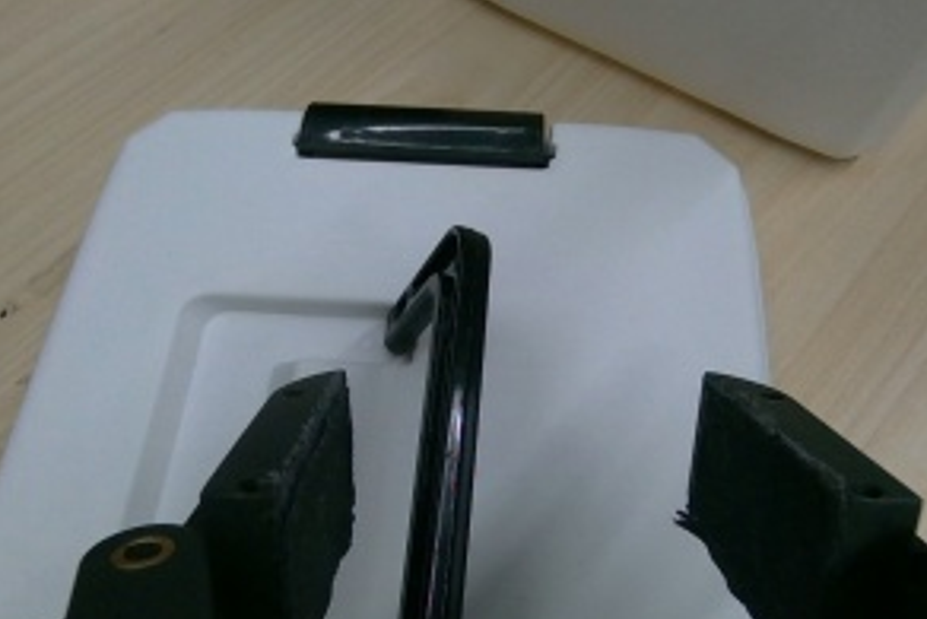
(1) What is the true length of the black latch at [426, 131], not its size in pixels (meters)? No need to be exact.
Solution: ~0.07 meters
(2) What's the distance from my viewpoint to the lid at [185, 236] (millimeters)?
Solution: ~180 millimeters
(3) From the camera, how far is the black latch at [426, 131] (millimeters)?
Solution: ~186 millimeters
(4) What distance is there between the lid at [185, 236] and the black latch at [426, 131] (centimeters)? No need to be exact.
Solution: ~7 centimeters
